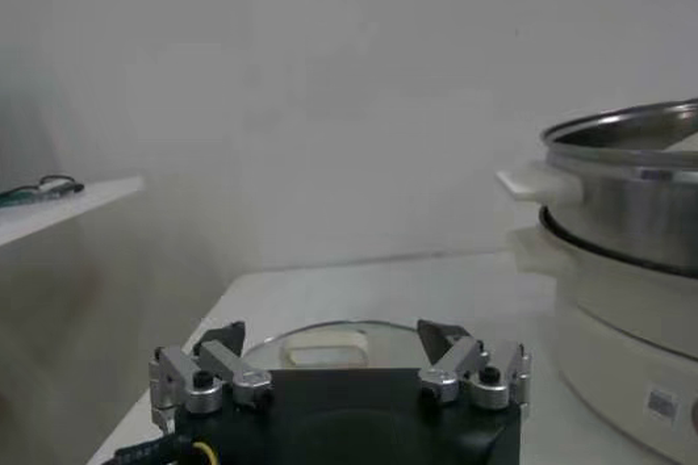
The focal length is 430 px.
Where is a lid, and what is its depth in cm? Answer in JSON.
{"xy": [337, 344], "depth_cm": 38.7}
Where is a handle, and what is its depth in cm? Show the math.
Location: (540, 183)
Edges: (500, 182), (580, 182)
Size in pixels = 580 - 500 = 80 px
Physical size: about 5.8 cm
Distance from the camera = focal length * physical size / size in pixels = 430 * 5.8 / 80 = 31.2 cm
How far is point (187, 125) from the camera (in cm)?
73.1
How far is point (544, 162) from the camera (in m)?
0.35
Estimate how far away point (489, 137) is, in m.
0.65
